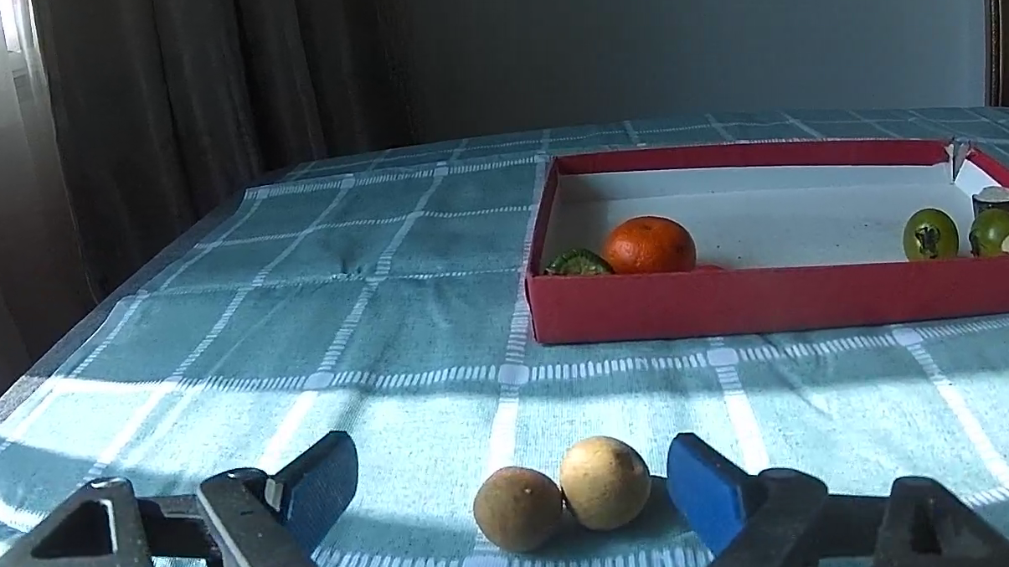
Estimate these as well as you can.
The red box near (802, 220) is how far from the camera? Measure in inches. 14.2 in.
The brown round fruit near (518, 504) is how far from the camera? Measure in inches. 6.7 in.
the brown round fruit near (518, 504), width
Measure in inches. About 1.0 in across.
